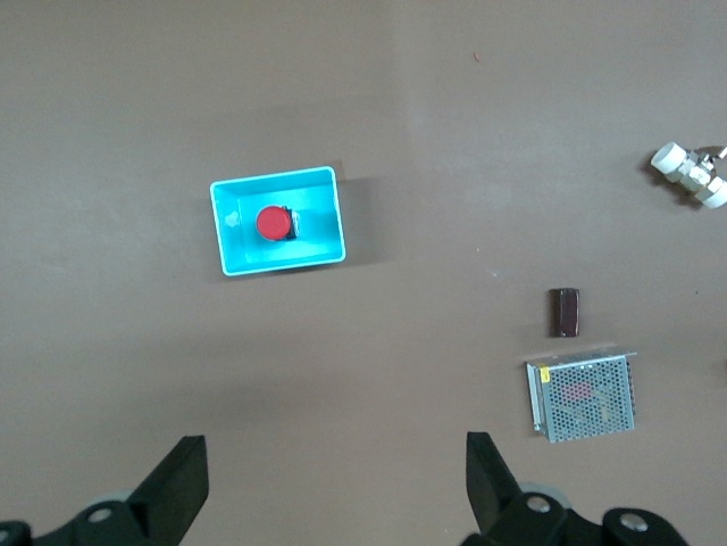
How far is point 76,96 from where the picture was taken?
56.4cm

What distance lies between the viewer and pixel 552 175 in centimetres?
56.6

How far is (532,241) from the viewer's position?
1.882 feet

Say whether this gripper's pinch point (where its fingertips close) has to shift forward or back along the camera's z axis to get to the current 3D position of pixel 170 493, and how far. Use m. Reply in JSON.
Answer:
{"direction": "back", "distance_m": 0.042}

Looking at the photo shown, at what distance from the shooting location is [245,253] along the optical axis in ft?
1.891

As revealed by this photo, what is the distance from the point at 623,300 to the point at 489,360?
0.634 feet

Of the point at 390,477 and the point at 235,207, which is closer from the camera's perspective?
the point at 235,207

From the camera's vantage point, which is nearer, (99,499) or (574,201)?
(574,201)

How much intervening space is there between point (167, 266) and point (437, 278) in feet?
1.173

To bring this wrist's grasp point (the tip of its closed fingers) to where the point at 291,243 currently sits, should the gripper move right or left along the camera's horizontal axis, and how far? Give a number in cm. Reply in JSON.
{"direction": "left", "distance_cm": 8.9}

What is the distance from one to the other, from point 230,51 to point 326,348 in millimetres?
402

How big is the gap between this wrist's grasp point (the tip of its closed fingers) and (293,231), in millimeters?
409

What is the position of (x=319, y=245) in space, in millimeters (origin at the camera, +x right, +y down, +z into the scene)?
(-62, -43, 577)

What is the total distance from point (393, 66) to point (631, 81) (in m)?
0.303

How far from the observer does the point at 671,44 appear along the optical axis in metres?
0.551

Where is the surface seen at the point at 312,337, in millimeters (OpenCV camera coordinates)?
(-72, 79, 587)

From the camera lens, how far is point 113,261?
58.1cm

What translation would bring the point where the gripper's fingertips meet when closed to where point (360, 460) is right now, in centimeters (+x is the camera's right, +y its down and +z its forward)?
(0.2, 18.7, 43.6)

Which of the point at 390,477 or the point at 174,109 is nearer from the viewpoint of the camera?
the point at 174,109

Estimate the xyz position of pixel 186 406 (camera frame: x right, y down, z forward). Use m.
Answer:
(-0.245, 0.175, 0.597)

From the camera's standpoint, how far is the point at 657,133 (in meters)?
0.560

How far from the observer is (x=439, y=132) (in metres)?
0.564

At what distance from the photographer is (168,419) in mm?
598

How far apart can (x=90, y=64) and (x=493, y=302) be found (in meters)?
0.606

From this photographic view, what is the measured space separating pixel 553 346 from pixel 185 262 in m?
0.501
